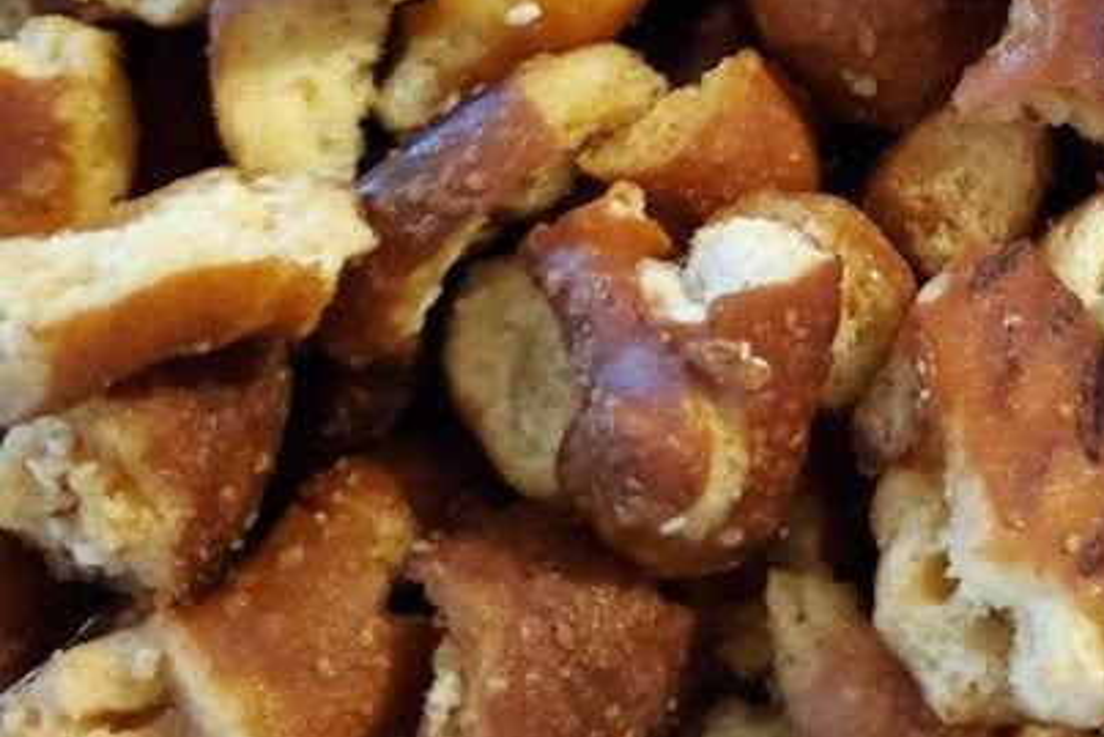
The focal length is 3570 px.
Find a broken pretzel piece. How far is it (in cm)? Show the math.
Position in the image: (1009, 505)
Edge pixels: (971, 258), (1042, 719)
Apparent span = √((1042 − 971)² + (719 − 258)²) = 466 px
Real span ≈ 4.4 cm
Distance from the camera = focal length × real span / apparent span = 3570 × 4.4 / 466 = 33.7 cm
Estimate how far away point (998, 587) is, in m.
0.327
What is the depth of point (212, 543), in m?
0.339
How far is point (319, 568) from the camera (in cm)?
34.3
